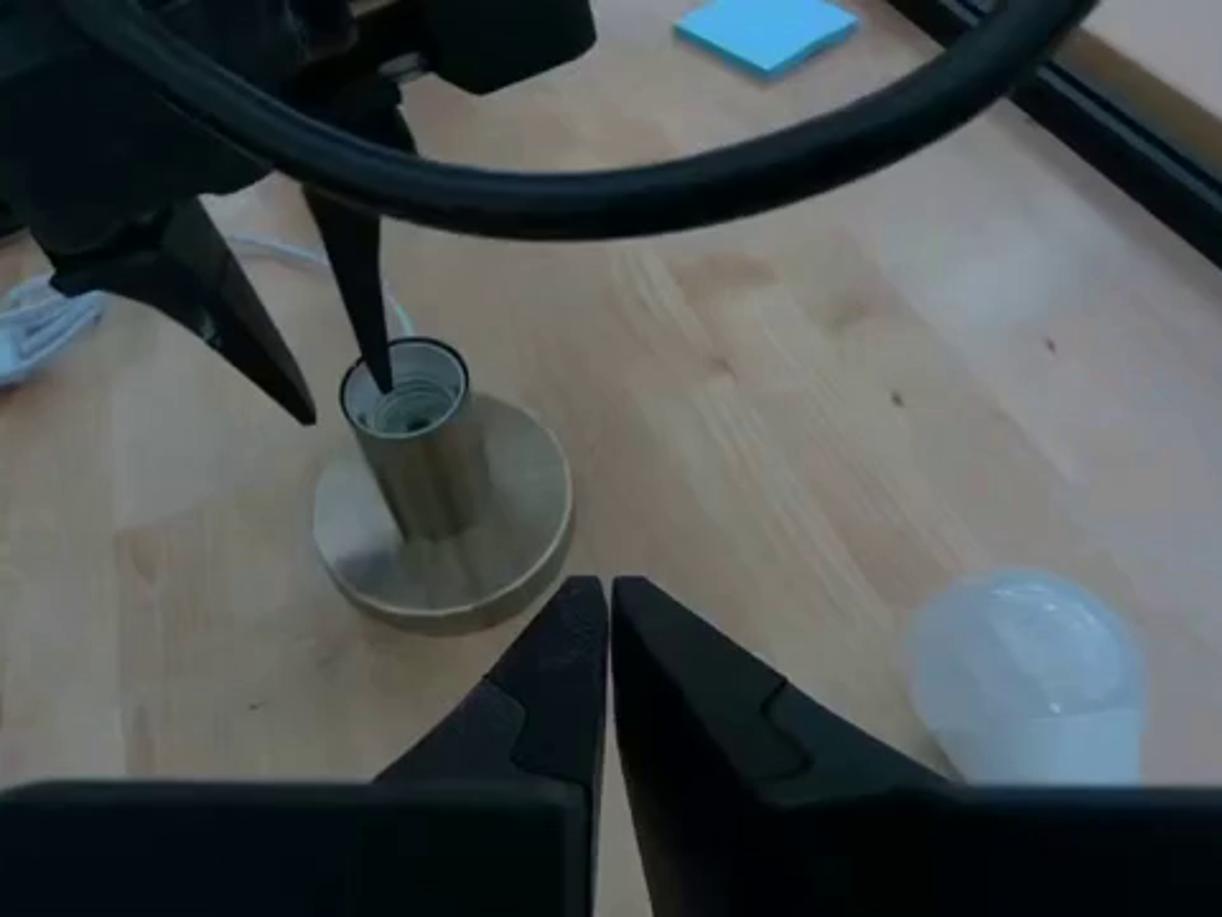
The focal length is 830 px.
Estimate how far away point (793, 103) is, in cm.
44.1
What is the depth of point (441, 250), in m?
0.40
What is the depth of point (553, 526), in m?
0.30
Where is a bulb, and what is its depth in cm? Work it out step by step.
Pixel: (1029, 668)
Edge pixels: (907, 677), (1141, 677)
Size in the image = 1141 - 907 = 234 px
Real size: about 7.3 cm
Depth = focal length * real size / size in the image = 830 * 7.3 / 234 = 25.9 cm
